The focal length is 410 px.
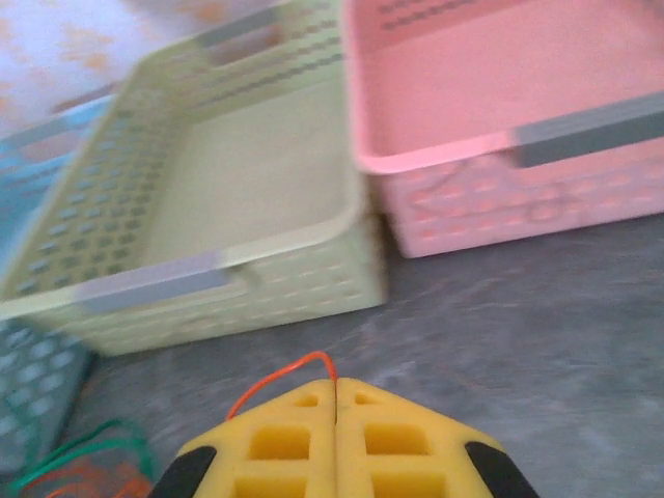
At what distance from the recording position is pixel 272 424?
0.233ft

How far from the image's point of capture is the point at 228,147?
384mm

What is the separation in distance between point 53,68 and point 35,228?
0.302m

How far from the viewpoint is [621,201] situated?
0.196 m

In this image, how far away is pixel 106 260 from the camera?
288mm

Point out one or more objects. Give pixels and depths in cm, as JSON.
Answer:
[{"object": "pink perforated plastic basket", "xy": [467, 213], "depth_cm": 20.1}, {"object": "yellow-green perforated plastic basket", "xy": [239, 275], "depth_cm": 18.4}]

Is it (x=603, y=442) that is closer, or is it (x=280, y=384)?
(x=603, y=442)

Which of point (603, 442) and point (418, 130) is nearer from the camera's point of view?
point (603, 442)

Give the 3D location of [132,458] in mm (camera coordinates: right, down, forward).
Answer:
(-115, 120, 226)

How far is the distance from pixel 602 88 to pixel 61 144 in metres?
0.458

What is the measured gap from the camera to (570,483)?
0.156 metres

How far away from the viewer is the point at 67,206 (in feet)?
0.890

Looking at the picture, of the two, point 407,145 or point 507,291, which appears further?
point 407,145

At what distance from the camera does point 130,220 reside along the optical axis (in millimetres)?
320

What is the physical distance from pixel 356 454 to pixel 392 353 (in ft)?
0.511

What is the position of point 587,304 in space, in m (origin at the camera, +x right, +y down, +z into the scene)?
(0.121, 0.028, 0.194)

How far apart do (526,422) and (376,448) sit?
13.2 cm

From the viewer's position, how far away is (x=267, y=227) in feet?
0.976
